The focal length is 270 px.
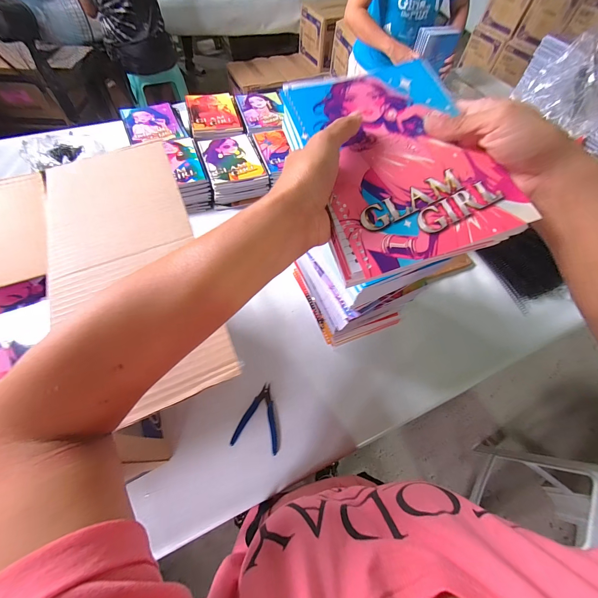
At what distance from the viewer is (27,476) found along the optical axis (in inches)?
5.04

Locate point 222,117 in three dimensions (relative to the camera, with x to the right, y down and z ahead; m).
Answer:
(-0.241, -0.569, 0.846)

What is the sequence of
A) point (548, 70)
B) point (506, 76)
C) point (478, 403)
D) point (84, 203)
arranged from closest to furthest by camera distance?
point (84, 203), point (548, 70), point (478, 403), point (506, 76)

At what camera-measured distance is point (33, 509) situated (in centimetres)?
12.1

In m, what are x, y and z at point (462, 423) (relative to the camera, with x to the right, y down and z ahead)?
(0.760, 0.578, 1.257)

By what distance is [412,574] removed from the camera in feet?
0.597

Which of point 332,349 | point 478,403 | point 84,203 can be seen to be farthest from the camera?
point 478,403

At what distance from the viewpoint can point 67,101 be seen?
119.2cm

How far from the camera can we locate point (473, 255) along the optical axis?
71.8cm

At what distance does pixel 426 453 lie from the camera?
1.192m

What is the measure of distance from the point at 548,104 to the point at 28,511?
3.619 feet

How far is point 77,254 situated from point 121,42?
1759 millimetres

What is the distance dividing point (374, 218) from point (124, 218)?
0.327 metres

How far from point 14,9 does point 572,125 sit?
1822 mm

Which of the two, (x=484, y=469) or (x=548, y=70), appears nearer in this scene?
(x=548, y=70)

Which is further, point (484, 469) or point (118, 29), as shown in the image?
point (118, 29)

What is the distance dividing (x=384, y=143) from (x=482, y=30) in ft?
7.720

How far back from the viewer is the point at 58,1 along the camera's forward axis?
3.403 ft

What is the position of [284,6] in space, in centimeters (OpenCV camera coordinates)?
(-9.5, -186.4, 171.8)

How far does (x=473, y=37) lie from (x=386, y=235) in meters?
2.464

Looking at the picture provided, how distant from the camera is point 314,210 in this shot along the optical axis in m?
0.188

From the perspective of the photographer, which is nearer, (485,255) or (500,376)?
(485,255)

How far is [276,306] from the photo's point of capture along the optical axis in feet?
2.095
